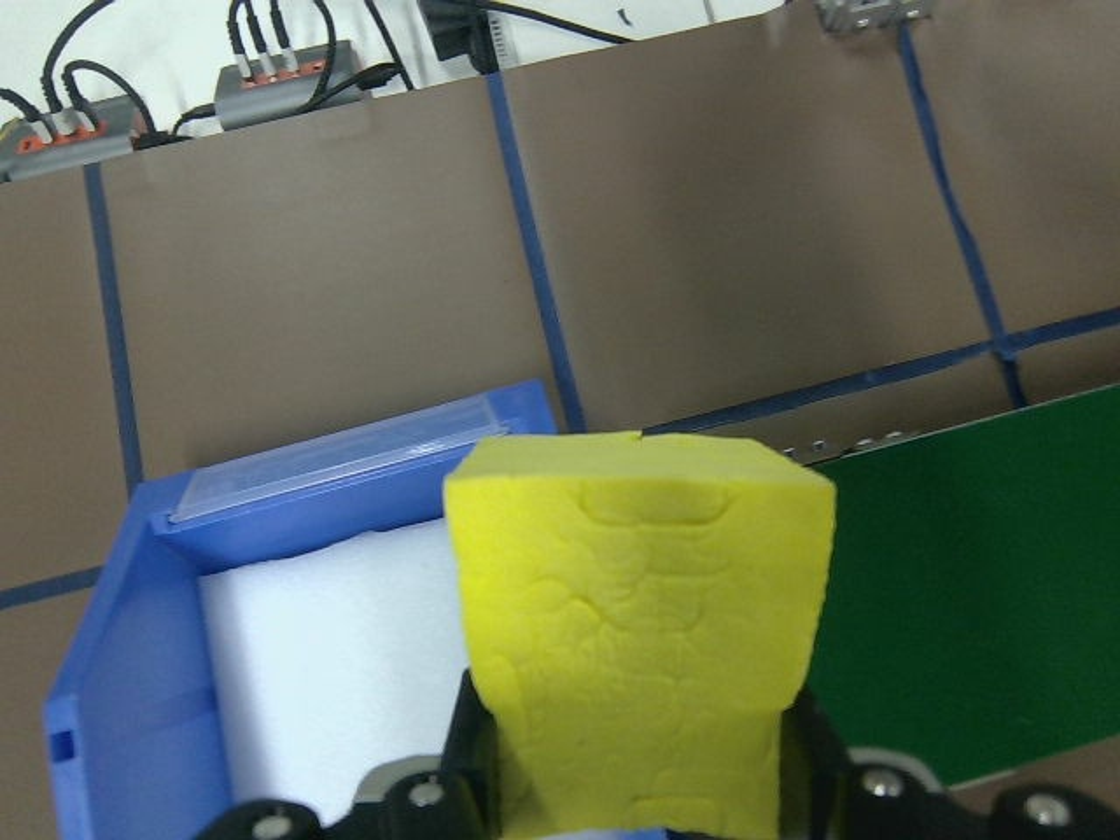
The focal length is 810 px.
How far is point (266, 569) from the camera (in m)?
0.376
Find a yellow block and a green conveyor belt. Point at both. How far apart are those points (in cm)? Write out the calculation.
Yellow block: pixel (643, 576), depth ≈ 11.6 cm
Green conveyor belt: pixel (970, 639), depth ≈ 34.6 cm
Difference in the image plane ≈ 17.7 cm
Depth difference = 34.6 - 11.6 = 23.0 cm
Distance = √(difference in the image plane² + depth difference²) = √(17.7² + 23.0²) = 29.0 cm
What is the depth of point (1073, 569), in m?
0.353
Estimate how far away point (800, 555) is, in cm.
11.6
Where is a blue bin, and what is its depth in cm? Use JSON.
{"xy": [188, 529], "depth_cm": 34.7}
